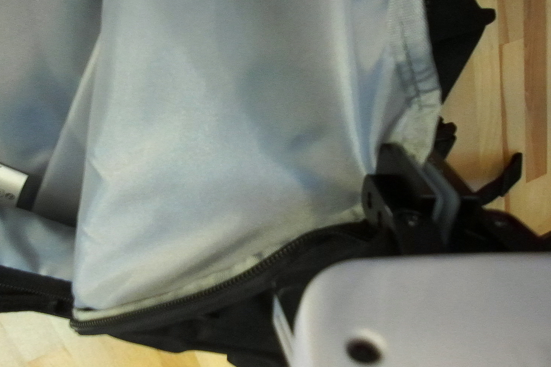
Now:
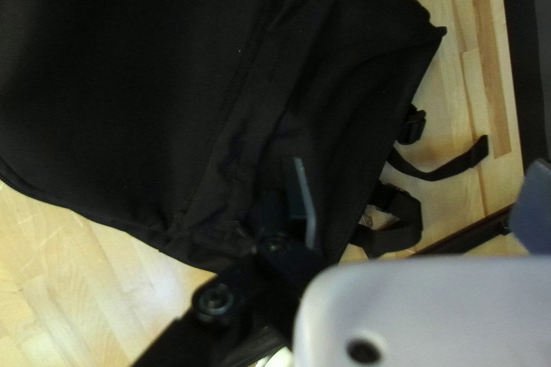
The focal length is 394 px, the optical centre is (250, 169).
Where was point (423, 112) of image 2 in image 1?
[452, 126]
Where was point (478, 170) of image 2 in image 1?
[506, 197]
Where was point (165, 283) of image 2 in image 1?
[88, 350]
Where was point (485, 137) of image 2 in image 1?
[518, 155]
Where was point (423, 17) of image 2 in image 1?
out of view
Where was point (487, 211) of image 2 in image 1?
hidden
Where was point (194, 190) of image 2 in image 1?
hidden
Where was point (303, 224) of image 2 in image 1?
on the gripper
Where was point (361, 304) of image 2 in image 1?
on the gripper
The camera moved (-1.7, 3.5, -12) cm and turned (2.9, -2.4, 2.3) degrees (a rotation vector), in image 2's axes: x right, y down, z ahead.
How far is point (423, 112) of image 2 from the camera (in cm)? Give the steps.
In image 1: (452, 126)
Lens distortion: small
Corrected for the turn = (452, 126) rotated by (-2.9, 2.4, -2.3) degrees = (471, 137)
Shift in x = 471 - 423 = 48 px
Pixels from centre = 471 - 250 = 221 px
Depth = (focal length * move right - pixels from centre * move ahead) / shift = (394 * (-1.7) - 221 * (-12)) / 48 = (-669.8 - (-2652)) / 48 = 1982.2 / 48 = 41.3 cm
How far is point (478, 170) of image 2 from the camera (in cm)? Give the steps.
In image 1: (506, 197)
Lens distortion: small
Corrected for the turn = (506, 197) rotated by (-2.9, 2.4, -2.3) degrees = (533, 207)
Shift in x = 533 - 478 = 55 px
Pixels from centre = 533 - 250 = 283 px
Depth = (focal length * move right - pixels from centre * move ahead) / shift = (394 * (-1.7) - 283 * (-12)) / 55 = (-669.8 - (-3396)) / 55 = 2726.2 / 55 = 49.6 cm
